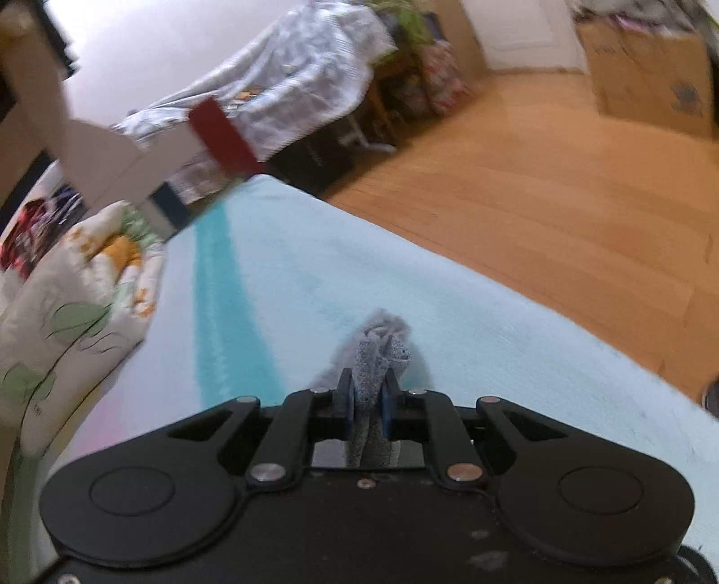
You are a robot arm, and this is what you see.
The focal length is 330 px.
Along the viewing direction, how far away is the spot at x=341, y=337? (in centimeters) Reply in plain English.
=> The spot at x=341, y=337 appears at a camera distance of 28.0 cm.
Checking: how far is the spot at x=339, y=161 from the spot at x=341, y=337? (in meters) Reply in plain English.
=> The spot at x=339, y=161 and the spot at x=341, y=337 sit about 1.436 m from each other.
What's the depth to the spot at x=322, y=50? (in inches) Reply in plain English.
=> The range from the camera to the spot at x=322, y=50 is 52.9 in.
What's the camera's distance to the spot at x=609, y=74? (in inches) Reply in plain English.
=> In this image, the depth of the spot at x=609, y=74 is roughly 31.8 in.
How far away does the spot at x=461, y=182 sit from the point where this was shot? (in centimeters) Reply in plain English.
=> The distance between the lens and the spot at x=461, y=182 is 105.9 cm.
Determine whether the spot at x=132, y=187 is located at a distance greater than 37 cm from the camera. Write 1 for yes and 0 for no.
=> 1
